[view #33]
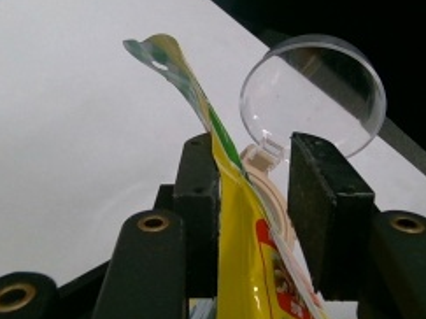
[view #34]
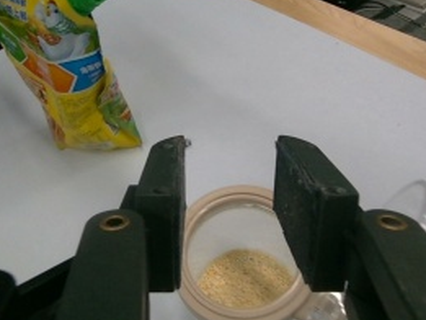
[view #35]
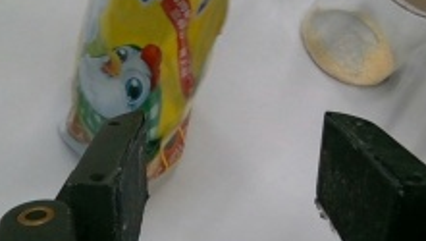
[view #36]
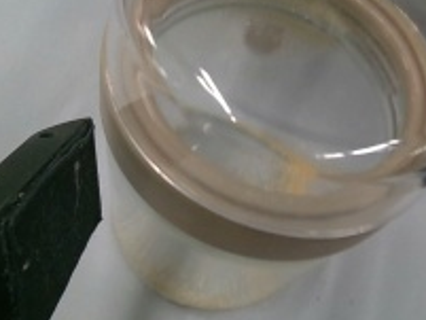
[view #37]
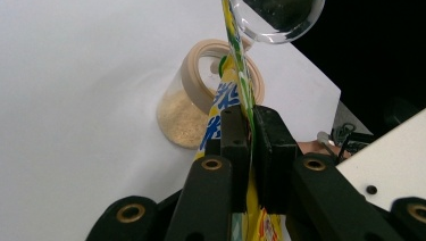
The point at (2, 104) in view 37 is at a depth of 0.218 metres.
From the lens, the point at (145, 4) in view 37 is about 0.339 metres away.
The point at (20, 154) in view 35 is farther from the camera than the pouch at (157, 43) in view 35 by 0.060 metres.
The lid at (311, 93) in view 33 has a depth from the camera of 0.220 metres.
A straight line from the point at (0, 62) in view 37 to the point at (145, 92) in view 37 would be 0.129 metres long.
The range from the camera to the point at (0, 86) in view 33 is 0.310 metres.
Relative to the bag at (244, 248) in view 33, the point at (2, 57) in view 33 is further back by 0.238 metres.
